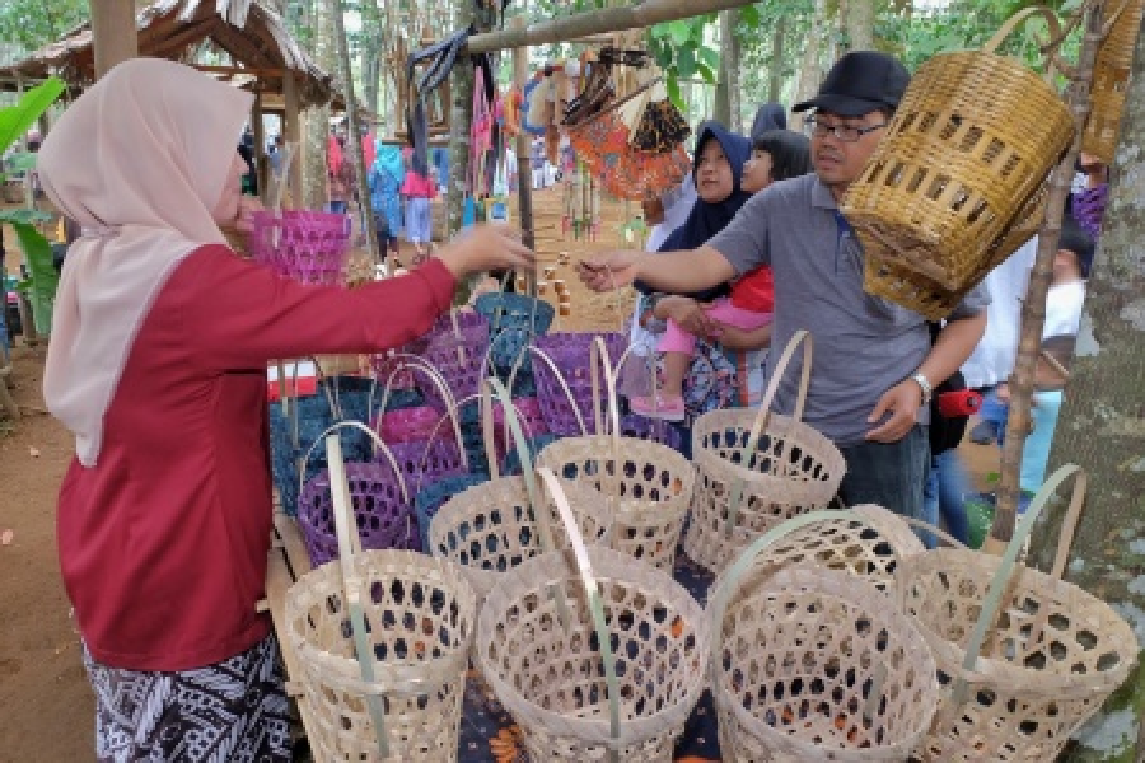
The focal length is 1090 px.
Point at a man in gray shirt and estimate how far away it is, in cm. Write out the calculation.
Position in the image: (830, 296)
Endpoints: (795, 108), (907, 515)
Size in pixels = √((907 - 795)² + (515 - 108)²) = 422 px
Actual size ≈ 76.8 cm
Depth = focal length × actual size / size in pixels = 1090 × 76.8 / 422 = 198.4 cm
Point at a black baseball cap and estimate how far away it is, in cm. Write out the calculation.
Position in the image: (861, 85)
Endpoints: (792, 110), (907, 72)
Size in pixels = √((907 - 792)² + (110 - 72)²) = 121 px
Actual size ≈ 20.9 cm
Depth = focal length × actual size / size in pixels = 1090 × 20.9 / 121 = 188.3 cm
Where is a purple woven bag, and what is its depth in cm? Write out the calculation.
Position in the image: (367, 512)
Endpoints: (298, 517), (413, 507)
Size in pixels = √((413 - 298)² + (517 - 507)²) = 115 px
Actual size ≈ 19.5 cm
Depth = focal length × actual size / size in pixels = 1090 × 19.5 / 115 = 184.8 cm
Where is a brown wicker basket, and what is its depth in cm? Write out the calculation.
Position in the image: (957, 164)
Endpoints: (876, 265), (1054, 19)
Size in pixels = √((1054 - 876)² + (265 - 19)²) = 304 px
Actual size ≈ 36.0 cm
Depth = focal length × actual size / size in pixels = 1090 × 36.0 / 304 = 129.1 cm
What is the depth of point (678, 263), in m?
2.048
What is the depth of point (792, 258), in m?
2.016
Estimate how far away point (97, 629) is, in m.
1.629
